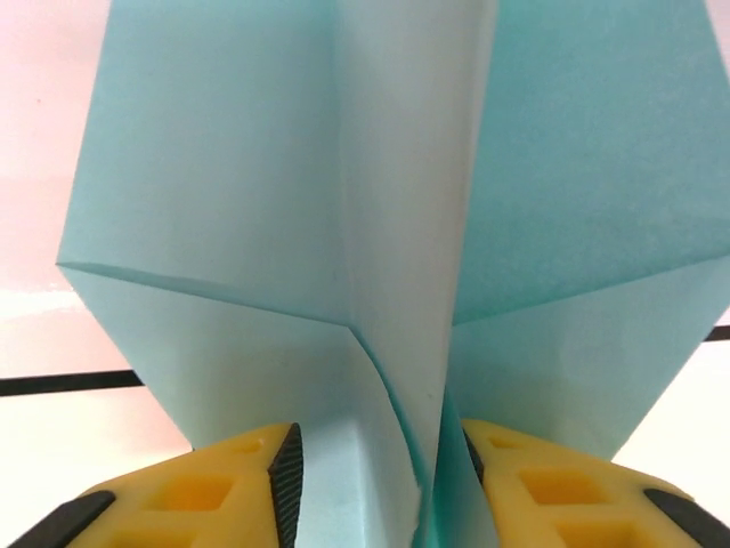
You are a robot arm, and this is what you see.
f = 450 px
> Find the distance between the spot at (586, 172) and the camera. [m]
roughly 0.099m
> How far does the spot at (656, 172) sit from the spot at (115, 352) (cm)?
roughly 12.6cm
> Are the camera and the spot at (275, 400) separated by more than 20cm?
nope
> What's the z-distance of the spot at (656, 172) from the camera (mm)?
roughly 100mm
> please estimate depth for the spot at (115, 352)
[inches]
roughly 3.8in
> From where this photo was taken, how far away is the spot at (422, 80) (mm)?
roughly 89mm
